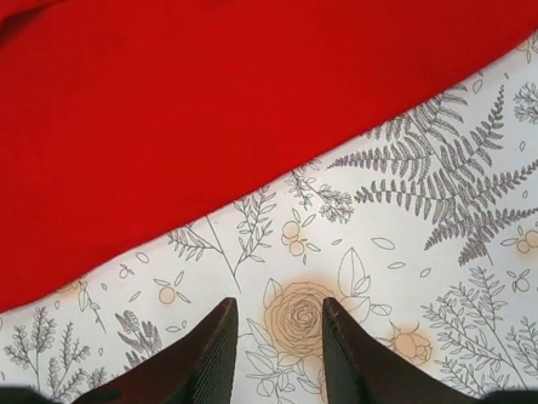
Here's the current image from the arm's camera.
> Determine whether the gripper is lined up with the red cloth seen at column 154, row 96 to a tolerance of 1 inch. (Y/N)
N
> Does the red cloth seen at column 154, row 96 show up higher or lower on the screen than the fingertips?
higher
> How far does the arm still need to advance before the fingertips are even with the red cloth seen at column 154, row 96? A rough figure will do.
6 inches
